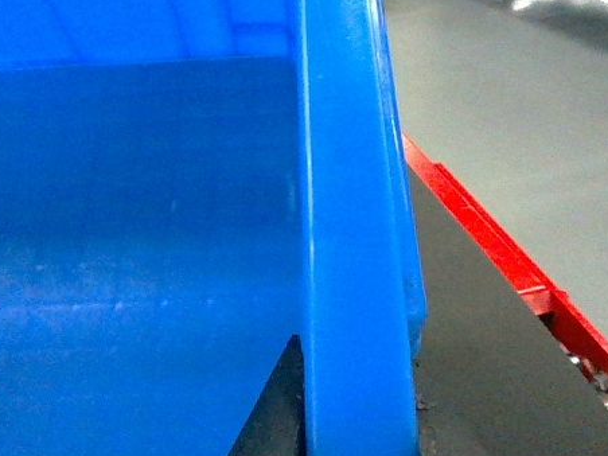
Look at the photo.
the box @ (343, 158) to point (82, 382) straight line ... 19 cm
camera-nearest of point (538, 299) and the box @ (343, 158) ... the box @ (343, 158)
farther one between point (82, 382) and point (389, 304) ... point (82, 382)
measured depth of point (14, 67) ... 30 cm
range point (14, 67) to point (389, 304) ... 30 cm
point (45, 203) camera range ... 27 cm
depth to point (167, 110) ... 29 cm
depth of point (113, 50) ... 29 cm
